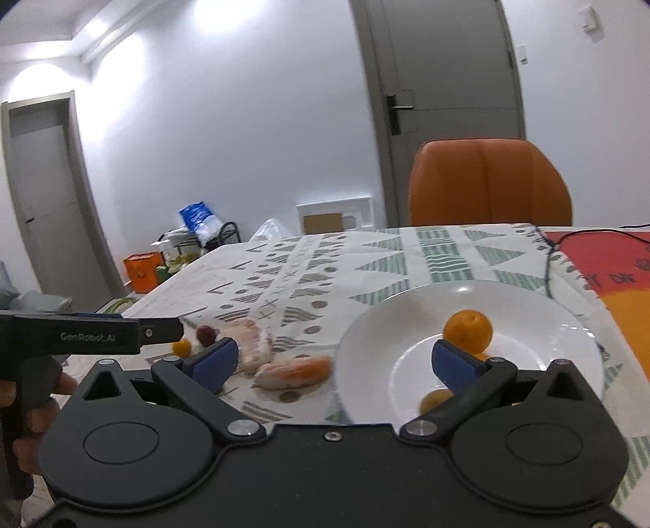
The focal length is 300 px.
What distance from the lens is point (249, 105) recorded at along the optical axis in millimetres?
1639

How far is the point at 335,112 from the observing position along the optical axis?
1.570m

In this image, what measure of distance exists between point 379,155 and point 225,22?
4.570ft

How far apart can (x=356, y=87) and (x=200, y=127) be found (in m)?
1.072

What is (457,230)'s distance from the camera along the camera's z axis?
51.2cm

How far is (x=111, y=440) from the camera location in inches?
1.64

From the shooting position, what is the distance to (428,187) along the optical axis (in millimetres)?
706

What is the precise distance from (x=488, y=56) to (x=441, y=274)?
1629 mm

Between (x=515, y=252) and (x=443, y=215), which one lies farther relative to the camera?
(x=443, y=215)

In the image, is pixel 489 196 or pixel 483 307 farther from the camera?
pixel 489 196

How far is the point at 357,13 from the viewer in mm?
1268

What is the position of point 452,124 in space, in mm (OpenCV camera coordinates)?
(658, -796, 1452)

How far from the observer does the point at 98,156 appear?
1.986 m

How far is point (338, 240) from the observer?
56.2 centimetres

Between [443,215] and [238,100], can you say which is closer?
[443,215]

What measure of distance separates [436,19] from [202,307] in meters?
1.820

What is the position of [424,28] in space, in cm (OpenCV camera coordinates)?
(50.9, -133.4, 123.9)

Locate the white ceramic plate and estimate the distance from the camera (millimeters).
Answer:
(561, 325), 198 millimeters
